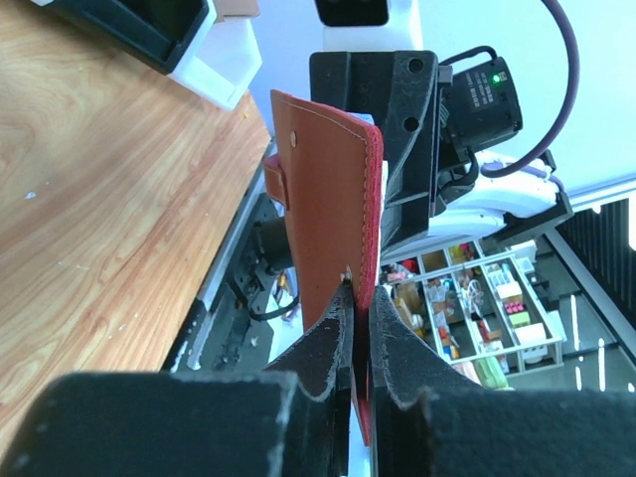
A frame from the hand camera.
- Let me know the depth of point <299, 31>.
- 68.3 cm
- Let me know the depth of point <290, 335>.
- 55.0 cm
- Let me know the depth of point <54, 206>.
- 26.9 cm
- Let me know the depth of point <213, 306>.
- 40.5 cm
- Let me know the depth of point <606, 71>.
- 65.6 cm
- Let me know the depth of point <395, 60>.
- 22.5 cm
